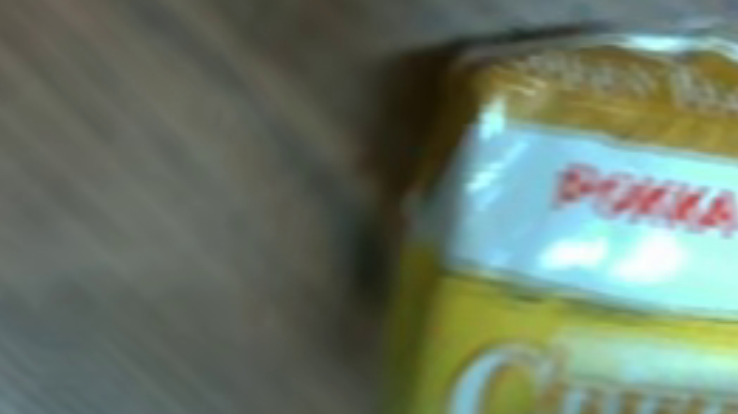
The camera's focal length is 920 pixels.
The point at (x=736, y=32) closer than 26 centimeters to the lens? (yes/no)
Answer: yes
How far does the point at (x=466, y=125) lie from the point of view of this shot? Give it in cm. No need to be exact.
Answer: 10 centimeters
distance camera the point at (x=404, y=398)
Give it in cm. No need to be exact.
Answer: 11 centimeters
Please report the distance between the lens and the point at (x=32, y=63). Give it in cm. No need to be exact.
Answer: 14 centimeters
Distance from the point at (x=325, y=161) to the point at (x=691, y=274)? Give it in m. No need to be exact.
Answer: 0.06 meters
